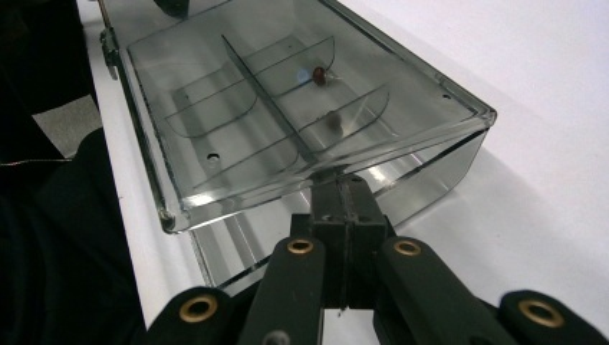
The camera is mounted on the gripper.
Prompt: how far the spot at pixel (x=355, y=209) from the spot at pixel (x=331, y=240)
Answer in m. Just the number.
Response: 0.01

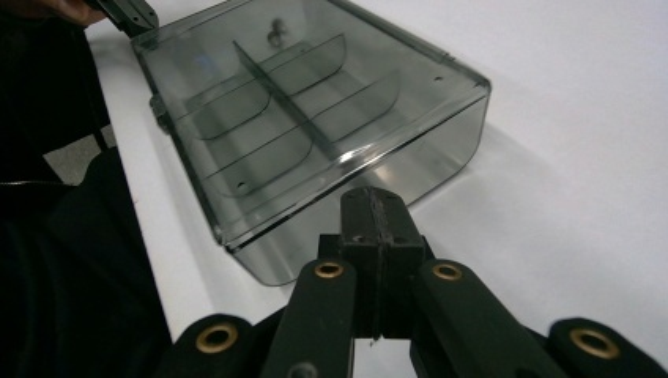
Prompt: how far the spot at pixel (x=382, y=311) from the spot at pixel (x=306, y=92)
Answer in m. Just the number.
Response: 0.19

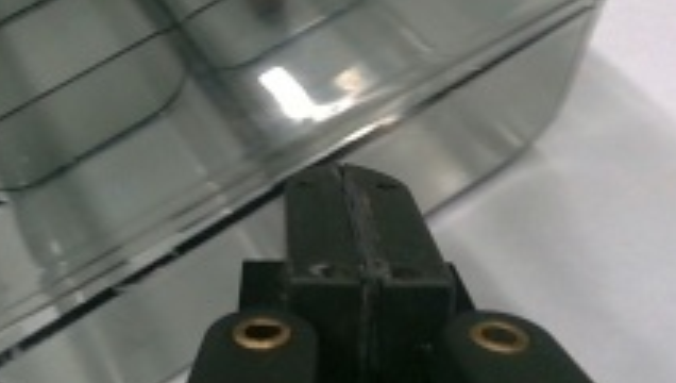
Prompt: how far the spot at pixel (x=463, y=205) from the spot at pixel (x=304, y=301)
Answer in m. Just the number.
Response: 0.09

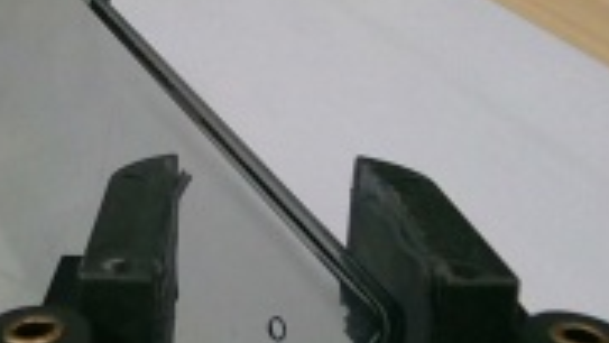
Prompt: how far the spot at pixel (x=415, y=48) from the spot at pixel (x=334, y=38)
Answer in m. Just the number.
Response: 0.04

